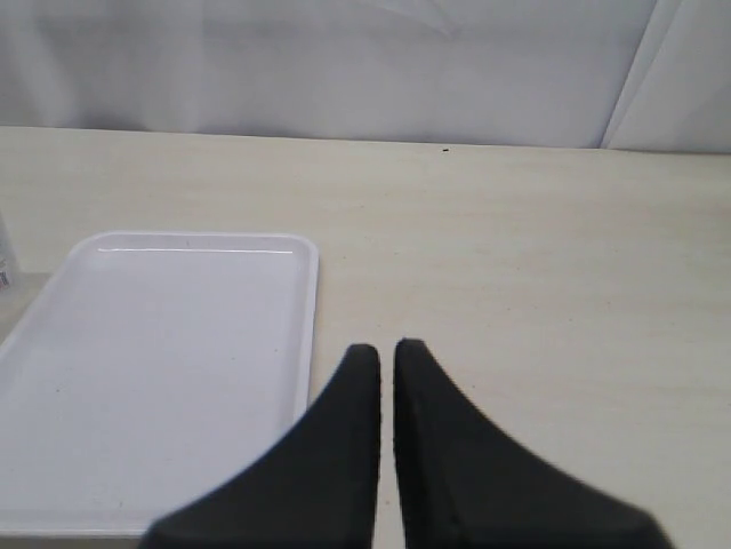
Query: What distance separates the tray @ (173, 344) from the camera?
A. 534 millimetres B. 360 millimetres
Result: B.
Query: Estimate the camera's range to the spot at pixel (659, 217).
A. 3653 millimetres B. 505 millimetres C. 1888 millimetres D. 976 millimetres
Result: B.
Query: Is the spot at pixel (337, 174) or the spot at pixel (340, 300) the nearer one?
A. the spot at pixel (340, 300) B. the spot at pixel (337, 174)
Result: A.
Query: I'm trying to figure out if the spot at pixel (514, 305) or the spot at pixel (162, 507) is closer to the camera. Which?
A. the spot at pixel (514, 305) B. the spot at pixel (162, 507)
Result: B.
